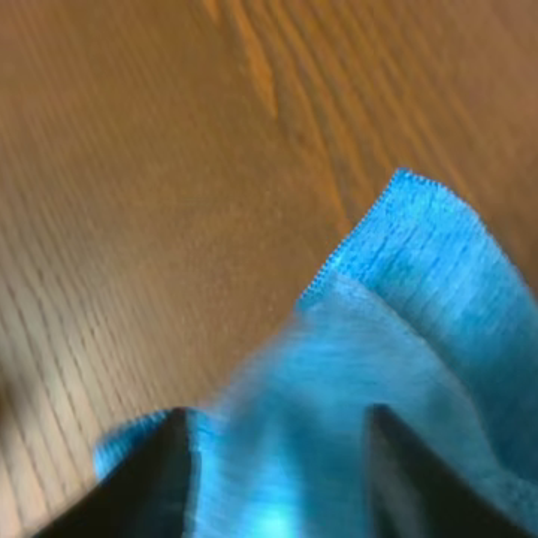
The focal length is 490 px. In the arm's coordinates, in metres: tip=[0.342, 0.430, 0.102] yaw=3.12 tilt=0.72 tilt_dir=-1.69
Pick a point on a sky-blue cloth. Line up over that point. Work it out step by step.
Sky-blue cloth: pixel (419, 335)
Where the gripper would land: (251, 426)
Offset right in the picture ≈ 0.074 m
Offset up in the picture ≈ 0.039 m
Picture right, in the arm's axes = (cos(yaw), sin(yaw)) = (cos(3.12), sin(3.12)) = (-1.000, 0.022)
Picture up, in the arm's axes = (-sin(yaw), cos(yaw)) = (-0.022, -1.000)
Move = offset right × picture right + offset up × picture up = 0.074 × (-1.000, 0.022) + 0.039 × (-0.022, -1.000) = (-0.075, -0.037) m
Goal = tip + move = (0.342, 0.430) + (-0.075, -0.037) = (0.267, 0.393) m
Length of the move = √((-0.075)² + (-0.037)²) = 0.084 m
Lined up already (within 0.02 m)? 0.084 ≥ 0.02, so no
